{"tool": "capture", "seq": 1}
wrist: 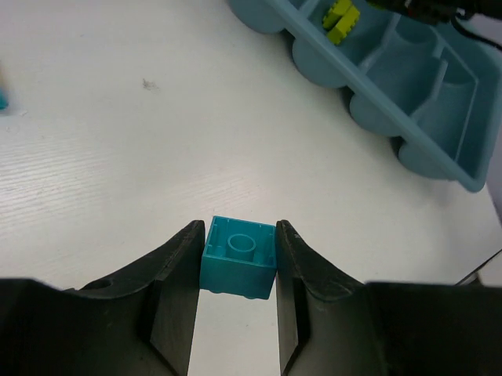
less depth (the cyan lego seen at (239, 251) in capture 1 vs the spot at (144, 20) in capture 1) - The cyan lego seen at (239, 251) in capture 1.
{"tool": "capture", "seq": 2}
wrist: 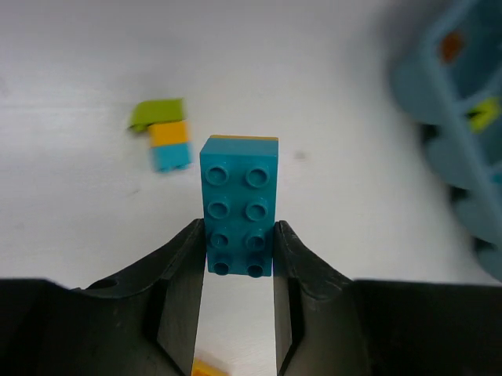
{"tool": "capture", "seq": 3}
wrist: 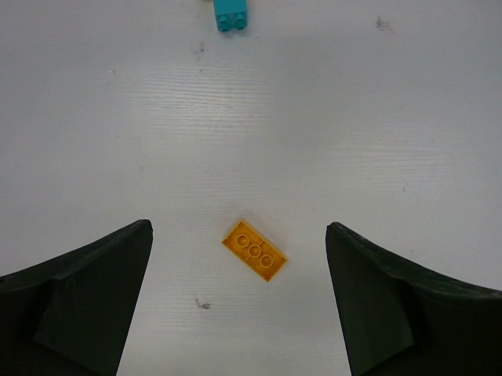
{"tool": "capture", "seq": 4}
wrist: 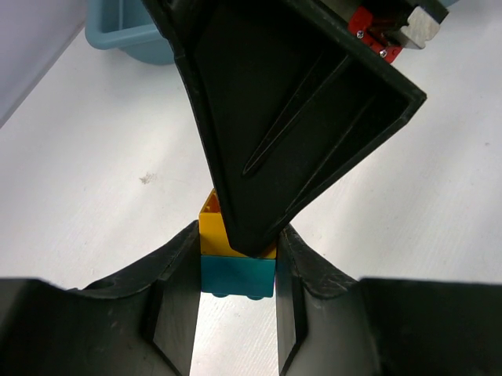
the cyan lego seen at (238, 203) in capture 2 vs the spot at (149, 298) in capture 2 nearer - The spot at (149, 298) in capture 2.
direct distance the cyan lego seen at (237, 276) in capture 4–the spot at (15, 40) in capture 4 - 53.6 centimeters.
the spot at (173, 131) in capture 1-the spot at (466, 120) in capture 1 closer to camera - The spot at (173, 131) in capture 1.
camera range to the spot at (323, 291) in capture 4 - 6.7 centimeters.
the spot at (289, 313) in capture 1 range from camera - 9.0 centimeters.
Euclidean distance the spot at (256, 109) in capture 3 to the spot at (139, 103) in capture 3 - 12.3 centimeters.
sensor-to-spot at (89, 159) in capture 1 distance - 32.7 centimeters.
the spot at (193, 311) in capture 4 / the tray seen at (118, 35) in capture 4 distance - 36.0 centimeters.
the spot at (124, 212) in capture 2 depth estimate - 28.2 centimeters.
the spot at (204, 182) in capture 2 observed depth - 12.7 centimeters.
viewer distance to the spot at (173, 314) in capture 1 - 9.0 centimeters.
